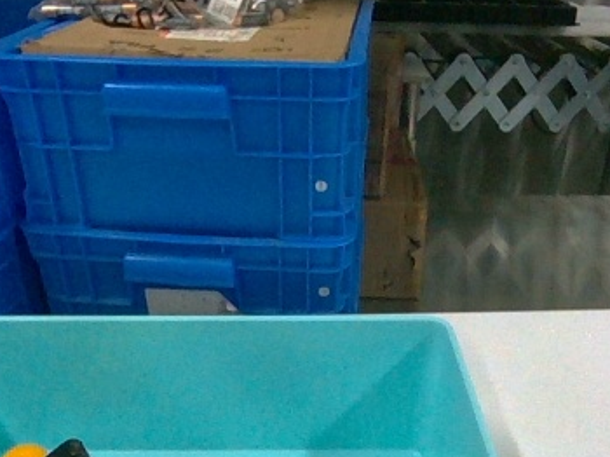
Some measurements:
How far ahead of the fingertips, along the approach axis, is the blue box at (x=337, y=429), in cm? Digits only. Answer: 27.0
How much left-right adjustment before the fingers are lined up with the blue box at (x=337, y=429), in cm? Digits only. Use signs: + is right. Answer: -0.1
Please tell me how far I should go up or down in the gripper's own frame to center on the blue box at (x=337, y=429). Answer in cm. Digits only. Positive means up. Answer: -23.4
